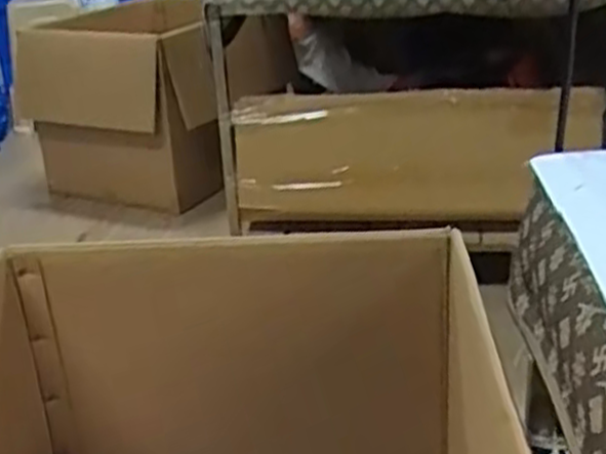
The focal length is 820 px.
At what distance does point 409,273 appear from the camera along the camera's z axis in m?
1.06

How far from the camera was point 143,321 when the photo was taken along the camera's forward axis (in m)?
1.16

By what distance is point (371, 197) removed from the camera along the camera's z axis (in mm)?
1907

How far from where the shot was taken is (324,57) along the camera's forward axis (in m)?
2.84

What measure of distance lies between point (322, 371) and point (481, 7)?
33.45 inches

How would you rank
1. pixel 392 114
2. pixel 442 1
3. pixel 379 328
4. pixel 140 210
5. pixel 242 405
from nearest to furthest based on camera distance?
pixel 379 328
pixel 242 405
pixel 442 1
pixel 392 114
pixel 140 210

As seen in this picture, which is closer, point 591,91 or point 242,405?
point 242,405

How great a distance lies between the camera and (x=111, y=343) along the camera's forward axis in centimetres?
116.6

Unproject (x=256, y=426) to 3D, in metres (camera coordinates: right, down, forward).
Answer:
(-0.071, 0.307, 1.256)

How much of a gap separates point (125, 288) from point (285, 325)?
229 mm

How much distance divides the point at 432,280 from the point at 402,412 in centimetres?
23.8

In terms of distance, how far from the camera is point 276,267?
42.46 inches

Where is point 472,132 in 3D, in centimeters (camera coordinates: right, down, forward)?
(36.5, -20.4, 178.0)

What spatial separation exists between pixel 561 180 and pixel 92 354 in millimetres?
730

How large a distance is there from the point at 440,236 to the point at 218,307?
0.33 metres

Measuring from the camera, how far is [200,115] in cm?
228.1

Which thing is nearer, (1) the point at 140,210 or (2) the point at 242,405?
(2) the point at 242,405

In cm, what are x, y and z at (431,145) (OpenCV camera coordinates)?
(28.5, -18.2, 182.8)

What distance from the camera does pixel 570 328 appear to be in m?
0.57

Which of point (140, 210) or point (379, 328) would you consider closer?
point (379, 328)

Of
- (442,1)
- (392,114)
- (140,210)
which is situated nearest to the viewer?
(442,1)

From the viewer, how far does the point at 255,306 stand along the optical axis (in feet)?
3.75

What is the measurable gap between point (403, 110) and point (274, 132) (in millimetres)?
300
